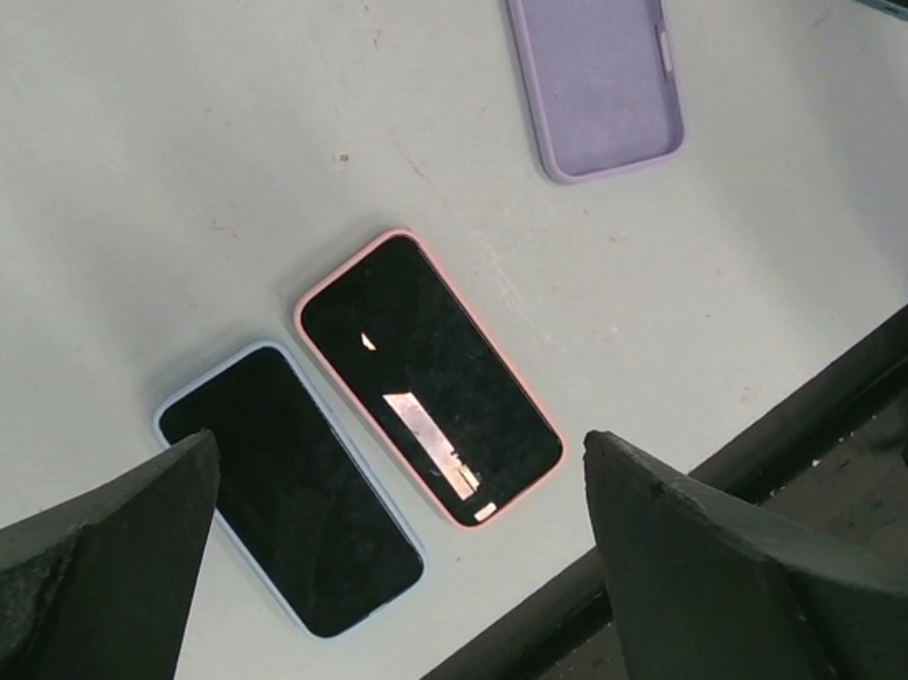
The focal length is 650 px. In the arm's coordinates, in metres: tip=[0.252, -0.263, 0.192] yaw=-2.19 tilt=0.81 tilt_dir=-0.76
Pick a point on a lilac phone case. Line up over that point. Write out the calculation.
Lilac phone case: at (590, 32)
Spot straight below the gripper: (354, 386)
Gap right in the image ≈ 0.122 m
Gap up in the image ≈ 0.177 m
Image right, in the arm's axes = (cos(yaw), sin(yaw)) = (cos(-2.19), sin(-2.19)) = (-0.580, -0.814)
Image up, in the arm's axes = (-sin(yaw), cos(yaw)) = (0.814, -0.580)
Move = gap right · image right + gap up · image up = 0.122 · (-0.580, -0.814) + 0.177 · (0.814, -0.580) = (0.073, -0.202) m
Target = tip + move = (0.252, -0.263) + (0.073, -0.202) = (0.325, -0.465) m
Distance to move = √(0.073² + (-0.202)²) = 0.215 m
Lined up already (within 0.02 m)? 0.215 ≥ 0.02, so no
